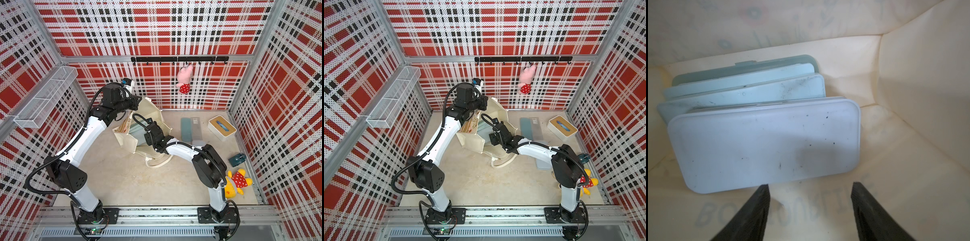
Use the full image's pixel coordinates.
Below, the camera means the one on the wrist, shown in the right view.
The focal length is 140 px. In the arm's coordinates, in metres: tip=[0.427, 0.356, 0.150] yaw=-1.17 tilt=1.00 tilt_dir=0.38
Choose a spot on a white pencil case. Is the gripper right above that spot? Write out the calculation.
White pencil case: pixel (764, 145)
Spot straight below the gripper: (808, 196)
Error right in the image ≈ -0.051 m
Error up in the image ≈ 0.049 m
Image right, in the arm's axes = (cos(yaw), sin(yaw)) = (cos(-1.17), sin(-1.17)) = (0.390, -0.921)
Image up, in the arm's axes = (-sin(yaw), cos(yaw)) = (0.921, 0.390)
Move = error right · image right + error up · image up = -0.051 · (0.390, -0.921) + 0.049 · (0.921, 0.390) = (0.025, 0.066) m
Target = tip + move = (0.427, 0.356) + (0.025, 0.066) = (0.452, 0.422) m
Distance to move = √(0.025² + 0.066²) = 0.071 m
Lined up (within 0.02 m)? 0.071 ≥ 0.02, so no
